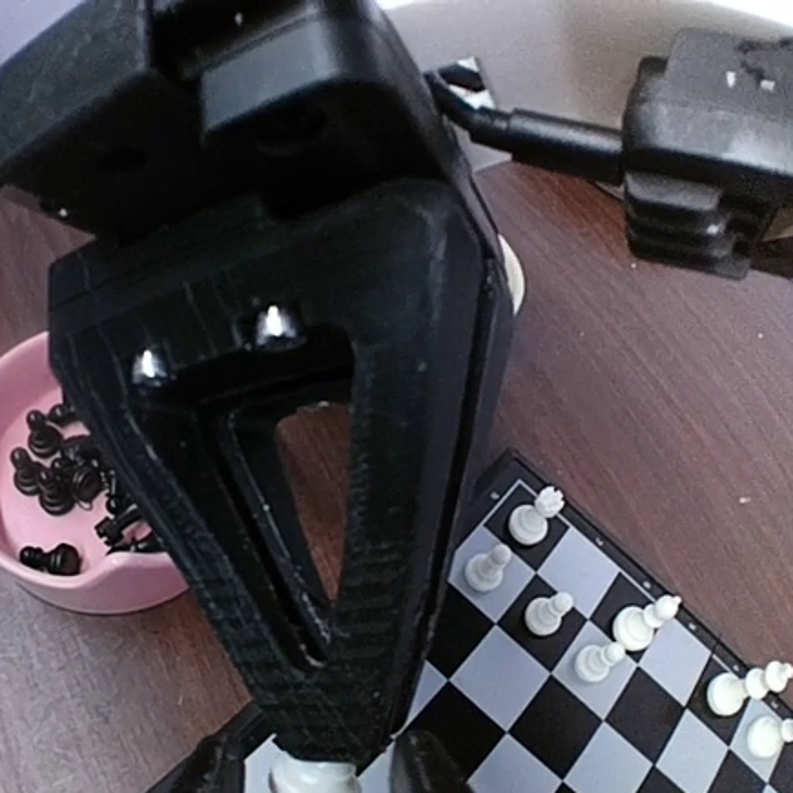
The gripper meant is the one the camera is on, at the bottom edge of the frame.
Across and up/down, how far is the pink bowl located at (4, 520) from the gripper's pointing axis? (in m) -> Move 0.130 metres to the left and 0.043 metres down.
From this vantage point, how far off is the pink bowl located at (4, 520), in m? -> About 0.239 metres from the camera.
